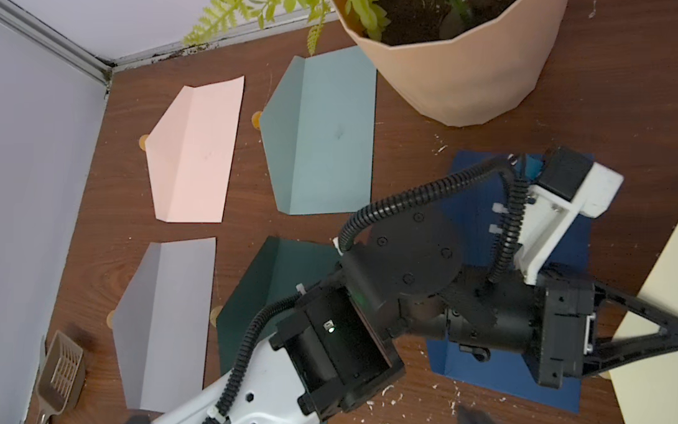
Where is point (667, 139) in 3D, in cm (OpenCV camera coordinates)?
(30.3, -6.5, 43.9)

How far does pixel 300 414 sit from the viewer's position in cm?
27.3

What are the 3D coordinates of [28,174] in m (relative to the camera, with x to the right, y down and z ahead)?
(-0.598, -0.068, 0.725)

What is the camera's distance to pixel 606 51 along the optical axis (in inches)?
18.76

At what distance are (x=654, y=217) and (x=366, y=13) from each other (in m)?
0.310

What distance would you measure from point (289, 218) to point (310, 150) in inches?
3.79

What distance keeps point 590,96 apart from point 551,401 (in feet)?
0.939

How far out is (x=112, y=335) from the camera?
0.606 m

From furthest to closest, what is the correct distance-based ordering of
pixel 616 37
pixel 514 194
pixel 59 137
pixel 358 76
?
pixel 59 137 → pixel 358 76 → pixel 616 37 → pixel 514 194

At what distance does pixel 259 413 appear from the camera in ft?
0.911

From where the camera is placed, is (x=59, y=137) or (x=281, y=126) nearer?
(x=281, y=126)

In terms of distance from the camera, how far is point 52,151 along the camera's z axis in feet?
2.520

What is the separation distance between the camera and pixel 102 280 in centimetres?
65.3

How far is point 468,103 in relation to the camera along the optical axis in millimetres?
439

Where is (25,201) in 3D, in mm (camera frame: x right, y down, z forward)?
(-600, -18, 722)

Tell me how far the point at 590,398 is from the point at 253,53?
0.626m

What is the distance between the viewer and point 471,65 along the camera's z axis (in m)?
0.366

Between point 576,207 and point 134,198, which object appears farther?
point 134,198

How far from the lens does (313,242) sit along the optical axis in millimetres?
541

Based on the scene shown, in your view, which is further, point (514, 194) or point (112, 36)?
point (112, 36)

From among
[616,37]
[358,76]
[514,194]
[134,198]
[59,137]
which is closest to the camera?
[514,194]

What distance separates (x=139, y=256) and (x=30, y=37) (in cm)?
46.5

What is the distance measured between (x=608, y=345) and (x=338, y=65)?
0.459 m
